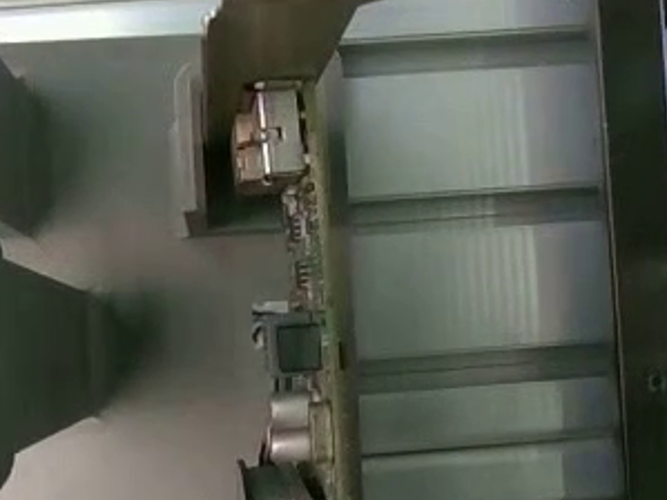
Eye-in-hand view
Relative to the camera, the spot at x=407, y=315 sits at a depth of 23 centimeters.
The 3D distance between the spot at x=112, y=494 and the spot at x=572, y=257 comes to 13 centimeters.
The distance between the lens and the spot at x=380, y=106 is 23 centimeters.
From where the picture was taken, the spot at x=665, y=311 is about 21 centimeters away.
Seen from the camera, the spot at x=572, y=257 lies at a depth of 23 centimeters.
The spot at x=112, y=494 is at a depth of 21 centimeters.
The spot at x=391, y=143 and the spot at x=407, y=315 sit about 4 centimeters from each other.
